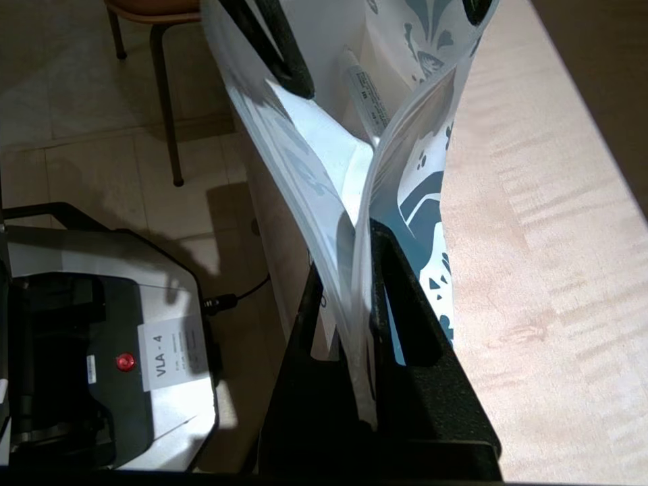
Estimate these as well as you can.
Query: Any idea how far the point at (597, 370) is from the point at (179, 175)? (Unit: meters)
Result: 0.97 meters.
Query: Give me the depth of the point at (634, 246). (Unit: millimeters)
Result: 246 millimeters.
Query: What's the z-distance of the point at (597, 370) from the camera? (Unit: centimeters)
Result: 22 centimeters.
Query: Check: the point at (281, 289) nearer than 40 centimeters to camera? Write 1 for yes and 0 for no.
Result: 1
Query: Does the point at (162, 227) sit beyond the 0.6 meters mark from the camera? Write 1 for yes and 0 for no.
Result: 1
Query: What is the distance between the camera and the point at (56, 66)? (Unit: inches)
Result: 45 inches.
